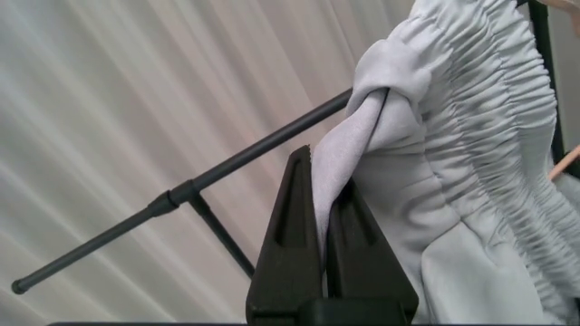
[request] From the camera's viewpoint, is the spot at (210, 259) closer in than the spot at (68, 40)?
[reply] No.
[request] Which sits in front relative to the camera, the spot at (333, 53) or the spot at (148, 310)?
[reply] The spot at (333, 53).
[request] Tell which is farther away: the spot at (567, 64) or the spot at (147, 39).
[reply] The spot at (567, 64).
[request] Range to the spot at (260, 89)? A rough figure will do.
[reply] 110 cm.
[request] How far is the spot at (260, 89) from the spot at (210, 259)? A rough figure will do.
[reply] 77 cm.
